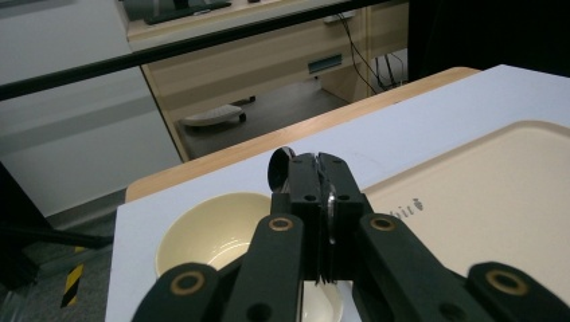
direct distance point <356, 116>–point <65, 180> (cm): 133.8
point <356, 116> camera depth (cm): 58.6
distance from camera to point <200, 188> (cm): 43.0
point <480, 105> camera depth (cm): 50.0
true distance point <449, 175> to point <480, 105> (cm): 22.0
camera-to-point <463, 118> distance (cm): 47.3
